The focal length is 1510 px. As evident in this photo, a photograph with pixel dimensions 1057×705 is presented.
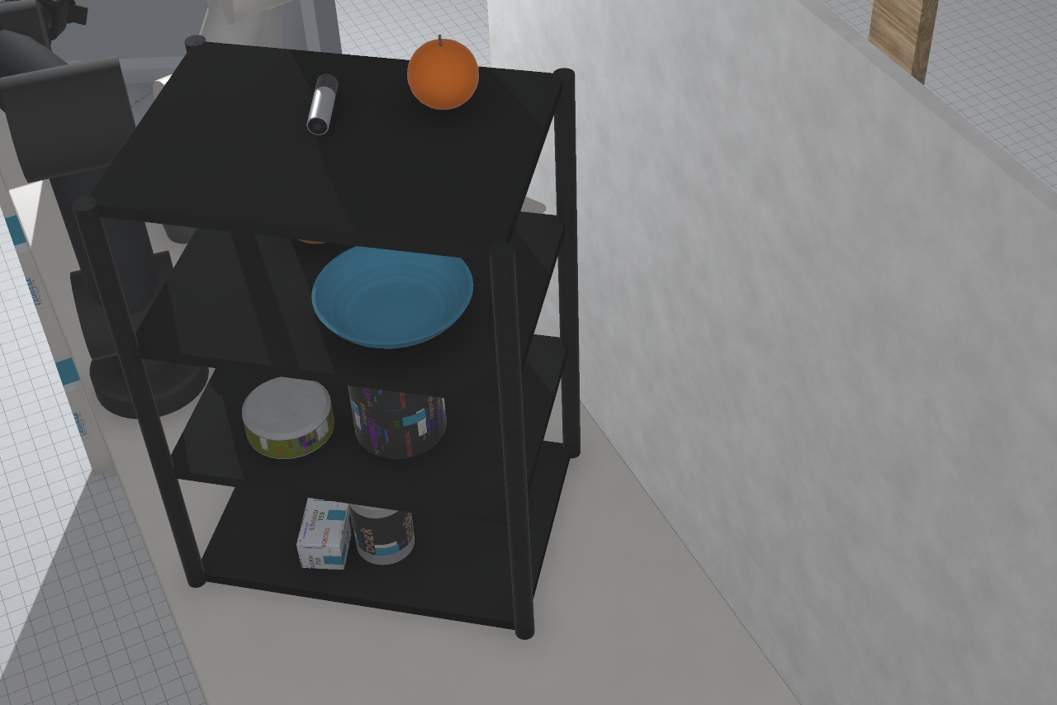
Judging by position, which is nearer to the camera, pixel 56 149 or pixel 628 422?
pixel 56 149

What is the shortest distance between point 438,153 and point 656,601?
53.2 cm

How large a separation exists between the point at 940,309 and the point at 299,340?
0.67 meters

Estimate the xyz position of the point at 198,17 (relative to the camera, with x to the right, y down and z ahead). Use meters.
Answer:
(-0.438, -0.445, 2.012)

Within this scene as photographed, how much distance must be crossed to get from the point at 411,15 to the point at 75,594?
198.7cm

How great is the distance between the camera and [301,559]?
5.037 ft

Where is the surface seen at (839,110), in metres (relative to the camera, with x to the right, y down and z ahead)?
(0.331, -0.258, 1.612)

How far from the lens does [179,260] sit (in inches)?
55.50

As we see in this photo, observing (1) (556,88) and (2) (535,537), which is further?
(2) (535,537)

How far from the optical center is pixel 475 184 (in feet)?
3.99

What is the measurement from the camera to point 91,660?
102.42 inches

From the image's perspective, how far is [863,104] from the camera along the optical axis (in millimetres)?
1566

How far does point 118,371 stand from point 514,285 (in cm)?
71.3

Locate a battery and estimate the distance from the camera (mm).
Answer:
(322, 104), 1275 mm

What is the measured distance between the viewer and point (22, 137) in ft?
4.53

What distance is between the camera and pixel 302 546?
152.0 centimetres

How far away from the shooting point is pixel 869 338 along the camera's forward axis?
1.71 m
